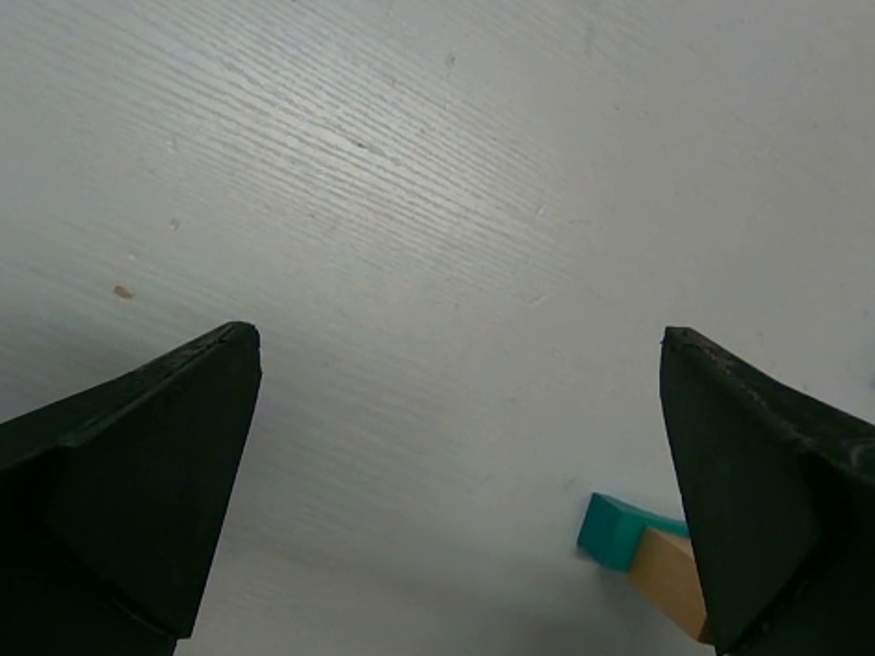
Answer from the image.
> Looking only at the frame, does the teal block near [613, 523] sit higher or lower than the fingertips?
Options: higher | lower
lower
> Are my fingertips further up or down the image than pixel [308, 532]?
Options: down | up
up
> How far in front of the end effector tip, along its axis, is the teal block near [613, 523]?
2.8 centimeters
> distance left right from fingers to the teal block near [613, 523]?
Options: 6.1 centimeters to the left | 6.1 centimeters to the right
6.1 centimeters to the right
